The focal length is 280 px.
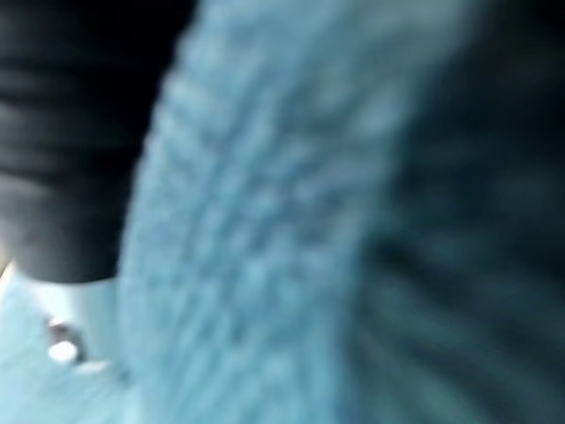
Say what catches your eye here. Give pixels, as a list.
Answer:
- blue cushion (265, 221)

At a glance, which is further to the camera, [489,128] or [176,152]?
[176,152]

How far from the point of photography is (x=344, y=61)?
2.09 inches

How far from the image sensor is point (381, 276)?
0.05m

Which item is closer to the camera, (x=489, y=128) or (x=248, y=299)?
(x=489, y=128)

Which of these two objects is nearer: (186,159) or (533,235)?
(533,235)

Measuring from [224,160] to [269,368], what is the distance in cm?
5.0

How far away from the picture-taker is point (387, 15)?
4.8cm

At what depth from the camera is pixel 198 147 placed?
77mm

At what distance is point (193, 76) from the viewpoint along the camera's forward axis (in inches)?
3.21

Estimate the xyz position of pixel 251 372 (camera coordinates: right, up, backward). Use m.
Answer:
(-0.004, -0.033, -0.062)

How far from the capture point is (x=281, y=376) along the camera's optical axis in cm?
5.6

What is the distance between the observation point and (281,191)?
0.06 m

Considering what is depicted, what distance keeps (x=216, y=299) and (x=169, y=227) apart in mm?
28

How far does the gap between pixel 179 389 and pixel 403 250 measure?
2.74 inches

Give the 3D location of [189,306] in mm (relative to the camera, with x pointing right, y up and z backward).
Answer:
(-22, -23, -78)

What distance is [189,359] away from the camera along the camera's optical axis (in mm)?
77
